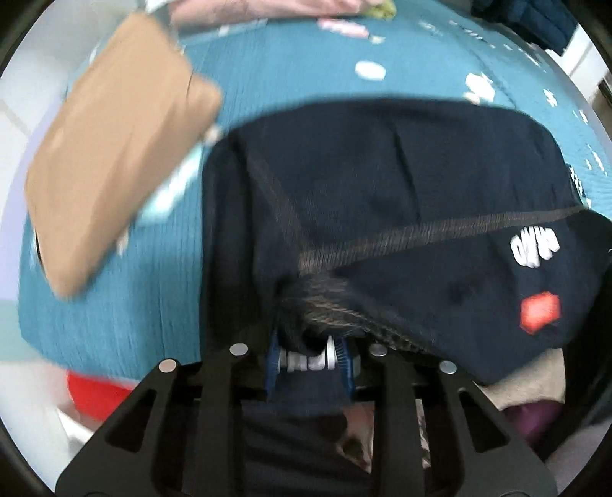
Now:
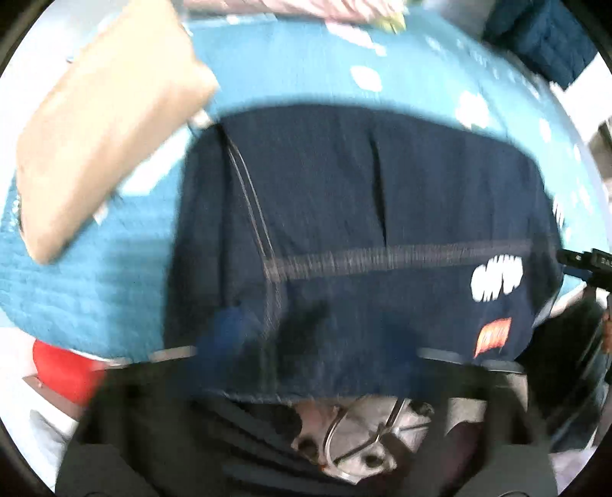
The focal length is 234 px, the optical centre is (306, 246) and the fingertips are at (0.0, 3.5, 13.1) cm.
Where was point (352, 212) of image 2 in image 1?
[381, 197]
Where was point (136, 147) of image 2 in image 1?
[150, 171]
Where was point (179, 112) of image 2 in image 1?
[189, 131]
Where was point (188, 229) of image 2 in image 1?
[216, 243]
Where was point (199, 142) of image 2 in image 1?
[214, 157]
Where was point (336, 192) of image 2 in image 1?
[362, 180]
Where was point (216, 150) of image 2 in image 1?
[233, 161]
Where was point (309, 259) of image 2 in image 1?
[345, 246]
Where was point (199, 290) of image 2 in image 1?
[232, 301]
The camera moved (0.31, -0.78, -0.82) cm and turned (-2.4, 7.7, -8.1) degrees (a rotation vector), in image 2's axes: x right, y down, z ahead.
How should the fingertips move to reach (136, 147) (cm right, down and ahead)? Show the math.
Same point in image 1: (150, 171)
Lens distortion: too large to triangulate
Estimated depth ~ 14.7 cm
Right of the camera ~ -14.4 cm
Down from the camera ~ -8.4 cm
Offset = (right, down, depth) - fingertips = (-14.4, -8.4, 14.7) - (0.0, 3.5, 13.1) = (-14.4, -11.9, 1.6) cm
Would the fingertips close on that exact spot? no
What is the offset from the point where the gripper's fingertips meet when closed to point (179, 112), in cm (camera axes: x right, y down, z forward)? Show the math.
Same point in image 1: (189, 131)
Lens distortion: too large to triangulate
Estimated depth ~ 16.1 cm
Right of the camera ~ -11.3 cm
Down from the camera ~ -11.9 cm
Offset = (right, down, depth) - fingertips = (-11.3, -11.9, 16.1) - (0.0, 3.5, 13.1) = (-11.3, -15.4, 3.0) cm
Would the fingertips close on that exact spot? no
